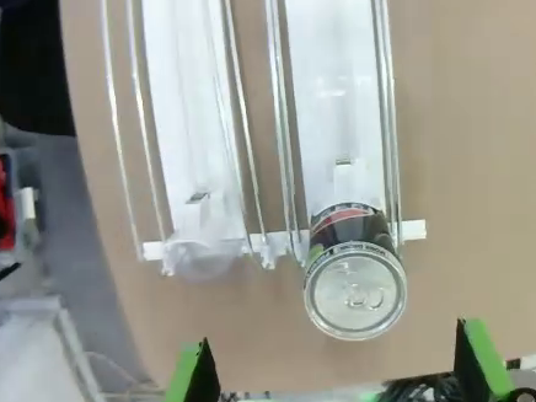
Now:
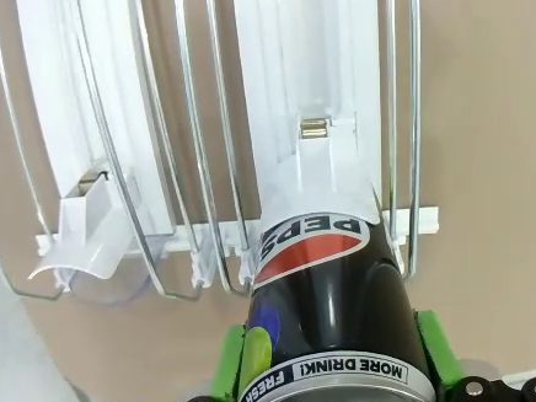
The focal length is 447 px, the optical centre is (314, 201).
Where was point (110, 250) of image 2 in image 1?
[214, 238]
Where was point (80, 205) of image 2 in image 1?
[196, 209]
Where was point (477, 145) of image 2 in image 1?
[448, 175]
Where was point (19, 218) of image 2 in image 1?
[132, 231]
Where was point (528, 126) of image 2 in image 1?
[481, 160]
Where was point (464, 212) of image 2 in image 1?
[444, 222]
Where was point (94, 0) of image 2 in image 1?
[205, 85]
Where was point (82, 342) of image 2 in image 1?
[167, 333]
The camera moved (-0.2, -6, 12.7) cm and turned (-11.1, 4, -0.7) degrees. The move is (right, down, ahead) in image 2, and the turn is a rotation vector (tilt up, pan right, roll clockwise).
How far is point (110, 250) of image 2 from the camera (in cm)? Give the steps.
Same point in image 1: (214, 238)
Lens distortion: too large to triangulate
Estimated depth ≈ 19.5 cm
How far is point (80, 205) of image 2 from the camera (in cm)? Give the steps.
Same point in image 1: (196, 209)
Lens distortion: too large to triangulate
Estimated depth ≈ 18.9 cm
